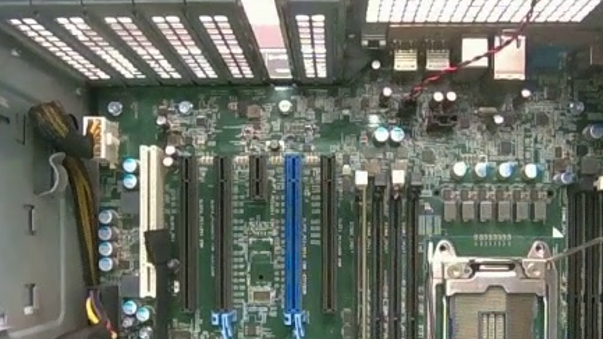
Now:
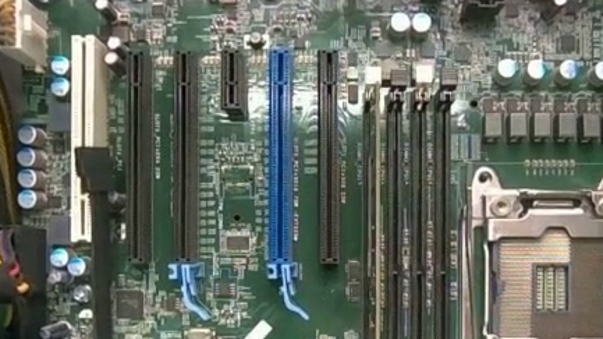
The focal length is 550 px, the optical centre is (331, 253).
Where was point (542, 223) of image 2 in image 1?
[485, 283]
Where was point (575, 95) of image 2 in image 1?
[511, 186]
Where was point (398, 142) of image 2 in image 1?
[380, 222]
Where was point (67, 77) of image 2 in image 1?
[135, 174]
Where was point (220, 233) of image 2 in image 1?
[248, 289]
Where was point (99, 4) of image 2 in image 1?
[159, 121]
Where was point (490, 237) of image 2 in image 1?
[448, 293]
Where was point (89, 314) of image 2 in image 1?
out of view
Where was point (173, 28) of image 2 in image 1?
[212, 135]
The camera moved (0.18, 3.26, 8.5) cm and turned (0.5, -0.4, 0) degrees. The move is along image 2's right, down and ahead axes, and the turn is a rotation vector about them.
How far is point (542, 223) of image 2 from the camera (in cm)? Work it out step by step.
In image 1: (485, 283)
Lens distortion: small
With the camera's turn undone = (485, 283) rotated by (-0.5, 0.4, 0) degrees = (489, 288)
Disparity in y = 288 - 223 = 65 px
Pixels from centre = 288 - 253 = 35 px
Depth = (focal length * move down - pixels from centre * move ahead) / disparity = (550 * 3.26 - 35 * 8.5) / 65 = (1793 - 297.5) / 65 = 1495.5 / 65 = 23.0 cm
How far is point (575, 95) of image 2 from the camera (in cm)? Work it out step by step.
In image 1: (511, 186)
Lens distortion: small
With the camera's turn undone = (511, 186) rotated by (-0.5, 0.4, 0) degrees = (515, 191)
Disparity in y = 191 - 95 = 96 px
Pixels from centre = 191 - 253 = -62 px
Depth = (focal length * move down - pixels from centre * move ahead) / disparity = (550 * 3.26 - (-62) * 8.5) / 96 = (1793 - (-527)) / 96 = 2320 / 96 = 24.2 cm
